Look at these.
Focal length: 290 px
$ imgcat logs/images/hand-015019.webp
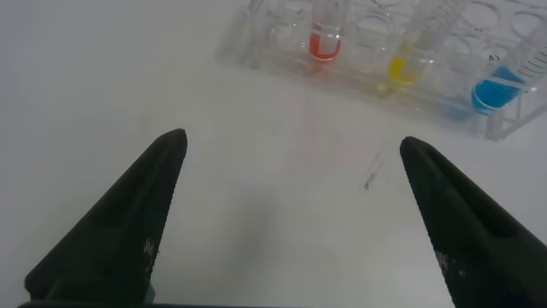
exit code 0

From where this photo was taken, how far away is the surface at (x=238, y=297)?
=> 21.6cm from the camera.
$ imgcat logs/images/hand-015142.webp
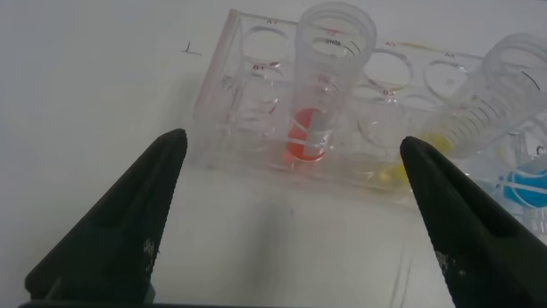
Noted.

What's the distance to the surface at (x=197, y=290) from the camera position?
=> It's 17.5cm away.
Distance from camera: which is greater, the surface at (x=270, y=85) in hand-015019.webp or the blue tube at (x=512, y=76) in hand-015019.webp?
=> The surface at (x=270, y=85) in hand-015019.webp is further.
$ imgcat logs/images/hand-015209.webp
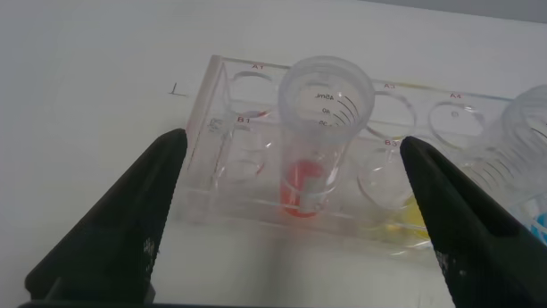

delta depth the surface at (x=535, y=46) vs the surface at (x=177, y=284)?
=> by 10.9cm
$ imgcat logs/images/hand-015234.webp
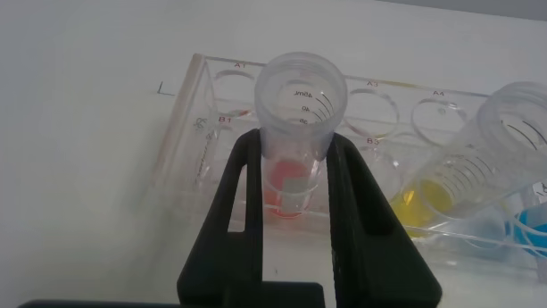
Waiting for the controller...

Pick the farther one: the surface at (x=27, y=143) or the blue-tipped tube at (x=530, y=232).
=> My answer is the surface at (x=27, y=143).
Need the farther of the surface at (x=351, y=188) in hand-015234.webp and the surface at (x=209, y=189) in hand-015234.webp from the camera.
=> The surface at (x=209, y=189) in hand-015234.webp lies farther out.
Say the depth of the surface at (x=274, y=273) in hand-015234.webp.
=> Depth: 17.4cm.
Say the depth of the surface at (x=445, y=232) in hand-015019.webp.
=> Close to 9.0cm.
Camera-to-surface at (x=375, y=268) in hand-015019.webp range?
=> 22.1cm or so.
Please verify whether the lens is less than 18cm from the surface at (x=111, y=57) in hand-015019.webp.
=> No.
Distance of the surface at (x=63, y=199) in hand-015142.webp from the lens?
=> The depth is 19.4cm.
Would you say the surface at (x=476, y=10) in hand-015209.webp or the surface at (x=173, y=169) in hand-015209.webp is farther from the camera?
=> The surface at (x=476, y=10) in hand-015209.webp is further away.
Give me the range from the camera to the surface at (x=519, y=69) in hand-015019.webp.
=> It's roughly 20.7cm from the lens.
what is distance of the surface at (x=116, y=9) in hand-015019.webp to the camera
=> Maybe 33.2cm.
